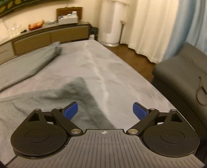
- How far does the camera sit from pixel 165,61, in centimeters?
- 68.7 cm
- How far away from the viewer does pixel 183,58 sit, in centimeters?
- 77.8 cm
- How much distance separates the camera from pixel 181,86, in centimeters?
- 47.7 cm
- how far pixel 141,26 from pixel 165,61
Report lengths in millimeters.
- 954 mm
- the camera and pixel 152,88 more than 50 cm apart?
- no
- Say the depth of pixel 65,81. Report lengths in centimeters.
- 24.7 cm
